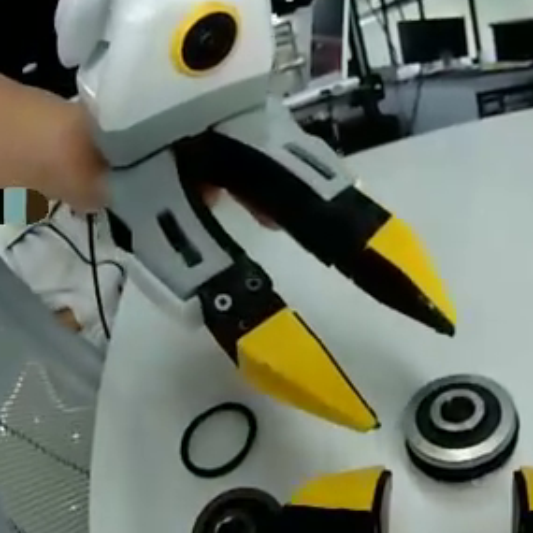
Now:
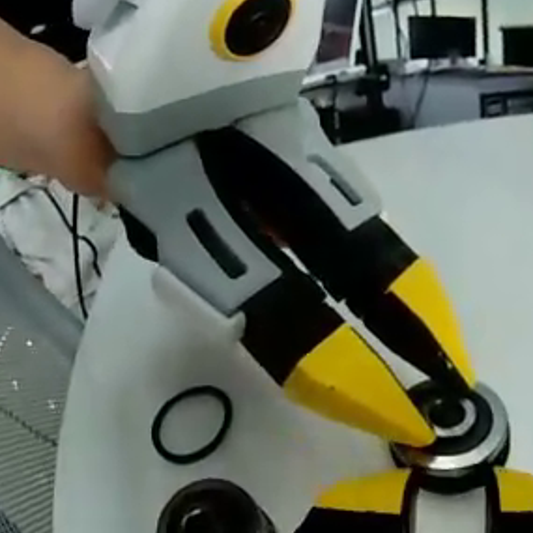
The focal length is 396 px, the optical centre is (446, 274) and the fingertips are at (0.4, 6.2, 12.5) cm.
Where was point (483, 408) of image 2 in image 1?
[491, 403]
